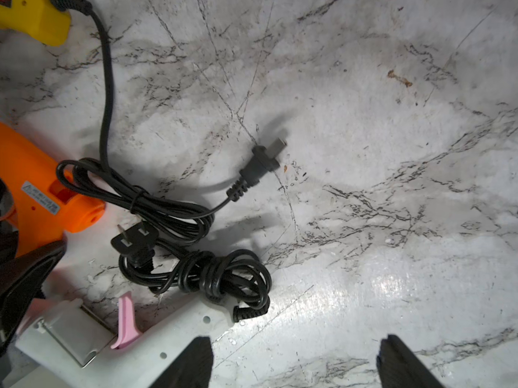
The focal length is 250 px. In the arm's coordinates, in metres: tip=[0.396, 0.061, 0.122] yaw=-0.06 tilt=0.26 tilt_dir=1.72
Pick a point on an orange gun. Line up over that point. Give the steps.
Orange gun: pixel (28, 178)
Going straight down, the gripper lands at: (305, 250)
Offset right in the picture: about -0.202 m
Offset up in the picture: about 0.054 m
Picture right, in the arm's axes = (cos(yaw), sin(yaw)) = (cos(-0.06), sin(-0.06)) = (0.998, -0.060)
Picture up, in the arm's axes = (-sin(yaw), cos(yaw)) = (0.060, 0.998)
Move = offset right * picture right + offset up * picture up = -0.202 * (0.998, -0.060) + 0.054 * (0.060, 0.998) = (-0.198, 0.066) m
Target = tip + move = (0.396, 0.061) + (-0.198, 0.066) = (0.198, 0.127) m
Length of the move = sqrt((-0.198)^2 + 0.066^2) = 0.209 m
Lined up to begin with (within 0.02 m)? 0.209 >= 0.02, so no
